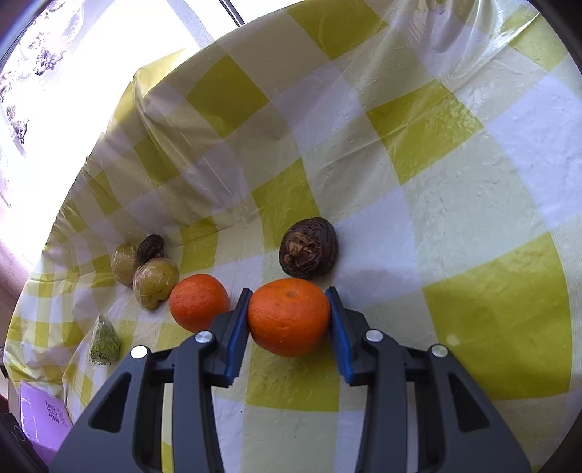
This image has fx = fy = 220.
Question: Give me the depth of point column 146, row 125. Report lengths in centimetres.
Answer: Approx. 15.8 centimetres.

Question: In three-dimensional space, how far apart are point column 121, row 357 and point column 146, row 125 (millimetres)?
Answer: Approx. 255 millimetres.

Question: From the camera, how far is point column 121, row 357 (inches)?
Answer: Approx. 7.1 inches.

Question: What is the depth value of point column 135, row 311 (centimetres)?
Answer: Approx. 22.0 centimetres.

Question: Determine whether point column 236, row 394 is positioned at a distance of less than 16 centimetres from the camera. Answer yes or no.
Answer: Yes.

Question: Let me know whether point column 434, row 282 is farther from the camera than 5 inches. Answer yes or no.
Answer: No.

